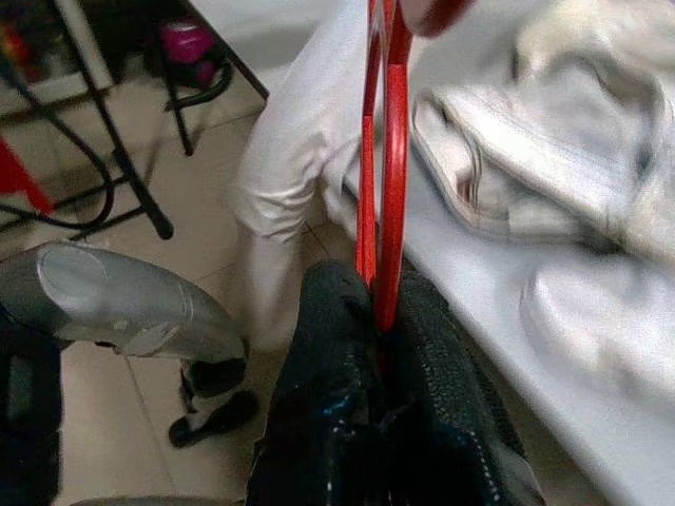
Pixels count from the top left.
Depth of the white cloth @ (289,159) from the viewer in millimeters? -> 371
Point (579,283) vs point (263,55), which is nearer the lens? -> point (579,283)
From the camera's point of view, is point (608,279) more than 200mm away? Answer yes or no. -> Yes
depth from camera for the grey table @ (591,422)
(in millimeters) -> 242
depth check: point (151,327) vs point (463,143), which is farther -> point (151,327)
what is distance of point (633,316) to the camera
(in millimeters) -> 257
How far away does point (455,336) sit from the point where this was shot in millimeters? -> 68
